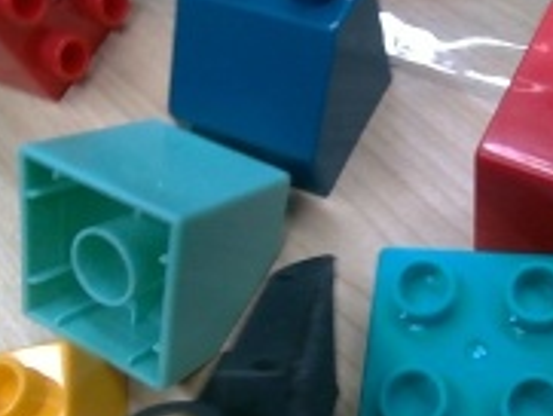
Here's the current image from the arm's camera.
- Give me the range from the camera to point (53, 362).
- 104 mm.
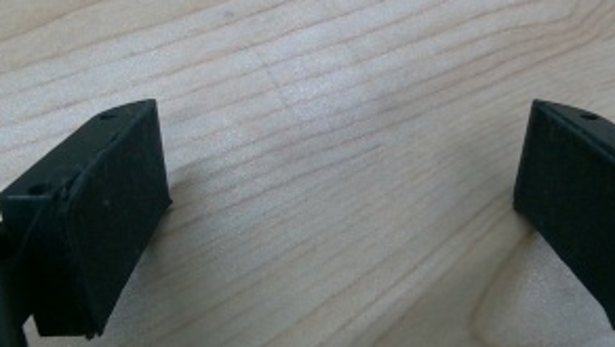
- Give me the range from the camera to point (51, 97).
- 107 mm.
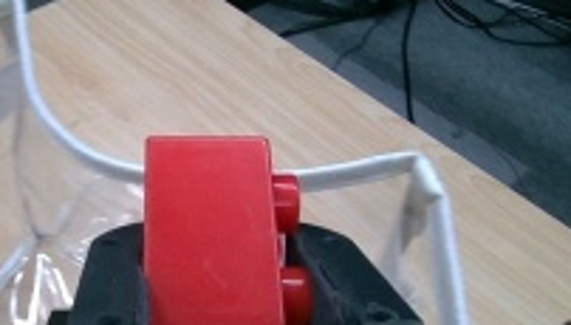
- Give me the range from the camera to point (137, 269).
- 88 mm.
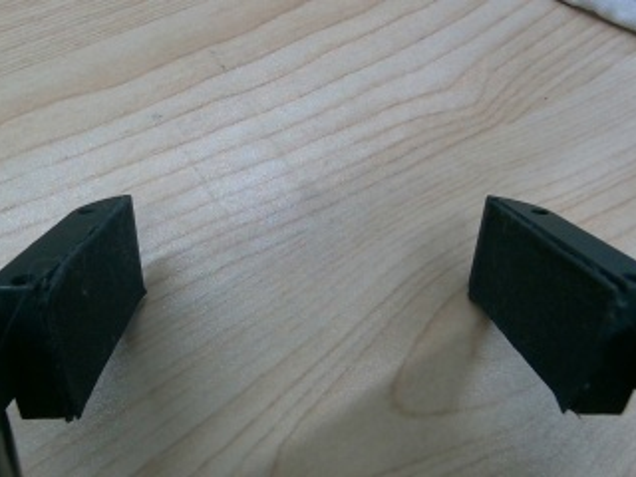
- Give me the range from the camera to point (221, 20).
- 131 mm.
